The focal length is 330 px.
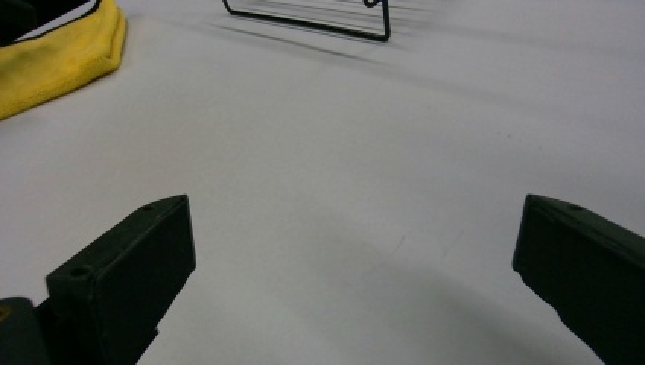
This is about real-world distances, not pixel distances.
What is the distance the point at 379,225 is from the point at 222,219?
0.084m

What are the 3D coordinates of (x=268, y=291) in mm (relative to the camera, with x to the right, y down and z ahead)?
(-23, 48, 147)

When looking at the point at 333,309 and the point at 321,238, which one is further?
the point at 321,238

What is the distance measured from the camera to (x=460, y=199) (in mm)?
153

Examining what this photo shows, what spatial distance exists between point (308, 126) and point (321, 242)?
0.084 m

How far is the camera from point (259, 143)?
0.210 meters

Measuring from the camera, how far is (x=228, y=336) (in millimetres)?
138

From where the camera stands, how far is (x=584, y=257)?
7.0cm

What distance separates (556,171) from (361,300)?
108 millimetres

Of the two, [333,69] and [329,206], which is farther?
[333,69]

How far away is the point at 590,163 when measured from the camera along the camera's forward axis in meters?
0.150

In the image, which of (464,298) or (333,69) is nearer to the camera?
(464,298)

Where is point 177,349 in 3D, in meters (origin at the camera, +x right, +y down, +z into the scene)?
(-0.061, 0.071, 0.139)

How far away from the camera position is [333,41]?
0.878 feet

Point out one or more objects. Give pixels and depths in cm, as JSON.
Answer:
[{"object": "cloth", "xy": [52, 61], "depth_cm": 34.1}]

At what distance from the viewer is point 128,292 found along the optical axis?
0.064m

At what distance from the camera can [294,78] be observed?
247 mm

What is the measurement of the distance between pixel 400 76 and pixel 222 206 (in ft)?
0.465
